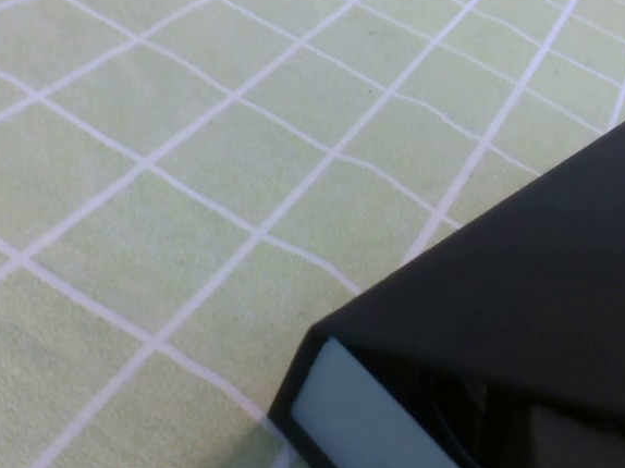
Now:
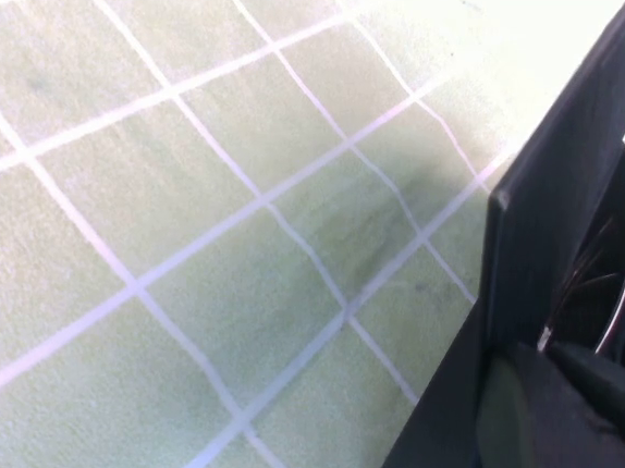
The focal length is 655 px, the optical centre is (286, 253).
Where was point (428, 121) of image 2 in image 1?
[356, 173]
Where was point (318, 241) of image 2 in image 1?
[237, 366]
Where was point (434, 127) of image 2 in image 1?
[366, 177]
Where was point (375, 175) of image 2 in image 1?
[299, 259]
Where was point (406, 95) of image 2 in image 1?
[322, 155]
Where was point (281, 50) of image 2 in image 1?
[156, 163]
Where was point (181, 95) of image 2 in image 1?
[33, 258]
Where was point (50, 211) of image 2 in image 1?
out of view
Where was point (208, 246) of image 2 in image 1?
[87, 428]
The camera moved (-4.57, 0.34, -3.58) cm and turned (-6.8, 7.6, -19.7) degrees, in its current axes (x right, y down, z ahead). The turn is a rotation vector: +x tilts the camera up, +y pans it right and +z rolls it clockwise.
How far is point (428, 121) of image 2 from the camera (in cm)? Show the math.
Same point in image 1: (356, 173)
Lens distortion: small
Corrected for the turn = (356, 173) rotated by (6.8, -7.6, 19.7) degrees = (307, 109)
Shift in x = 307 - 428 = -121 px
Pixels from centre = 307 - 286 = 21 px
Depth = (focal length * move right - pixels from centre * move ahead) / shift = (655 * (-4.57) - 21 * (-3.58)) / (-121) = (-2993.35 - (-75.18)) / (-121) = -2918.17 / (-121) = 24.1 cm
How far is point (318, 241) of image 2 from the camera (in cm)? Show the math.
Same point in image 1: (237, 366)
Lens distortion: small
Corrected for the turn = (237, 366) rotated by (6.8, -7.6, 19.7) degrees = (128, 252)
Shift in x = 128 - 318 = -190 px
Pixels from centre = 128 - 286 = -158 px
Depth = (focal length * move right - pixels from centre * move ahead) / shift = (655 * (-4.57) - (-158) * (-3.58)) / (-190) = (-2993.35 - 565.64) / (-190) = -3558.99 / (-190) = 18.7 cm
